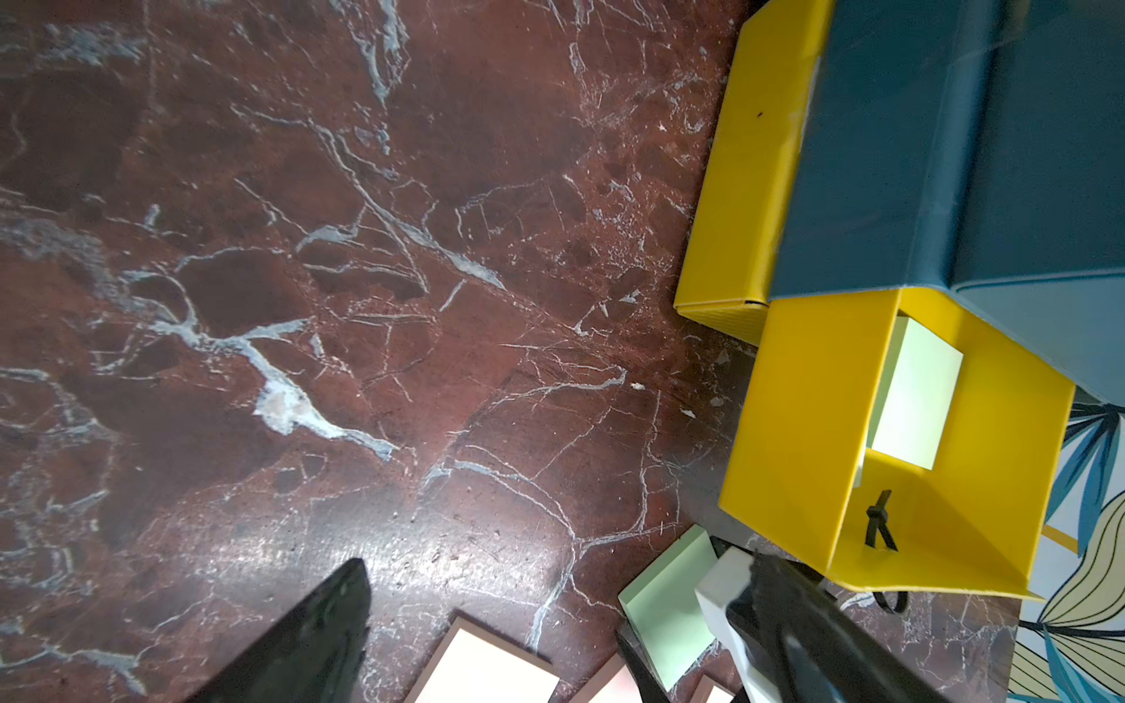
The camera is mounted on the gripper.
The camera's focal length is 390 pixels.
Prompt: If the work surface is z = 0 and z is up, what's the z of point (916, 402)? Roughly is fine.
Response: 9cm

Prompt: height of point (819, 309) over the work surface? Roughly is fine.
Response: 11cm

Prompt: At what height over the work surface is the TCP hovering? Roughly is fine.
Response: 14cm

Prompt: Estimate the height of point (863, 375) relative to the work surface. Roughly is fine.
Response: 13cm

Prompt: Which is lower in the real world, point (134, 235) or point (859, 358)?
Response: point (134, 235)

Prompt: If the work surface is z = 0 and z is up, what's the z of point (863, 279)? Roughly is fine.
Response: 13cm

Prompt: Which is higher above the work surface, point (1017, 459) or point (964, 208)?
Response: point (964, 208)

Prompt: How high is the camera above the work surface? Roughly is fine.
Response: 23cm

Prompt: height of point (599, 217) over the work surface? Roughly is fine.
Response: 0cm

